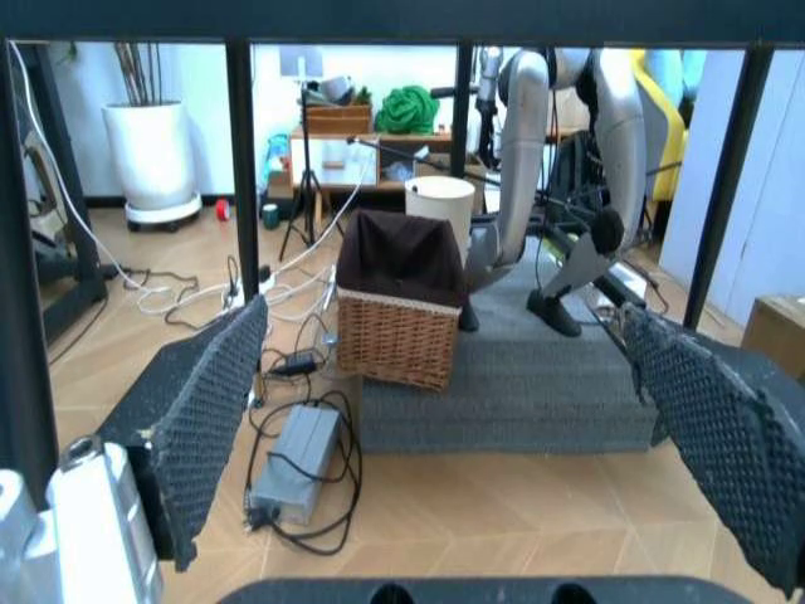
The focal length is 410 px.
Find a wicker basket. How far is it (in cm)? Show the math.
Position in the image: (395, 339)
Edges: (340, 330), (452, 349)
Span in the image = √((452 − 340)² + (349 − 330)²) = 114 px
Real span ≈ 27.6 cm
Distance from the camera = focal length × real span / span in the image = 410 × 27.6 / 114 = 99.3 cm
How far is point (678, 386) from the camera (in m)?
0.098
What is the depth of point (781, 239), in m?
1.428
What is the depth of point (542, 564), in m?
0.808
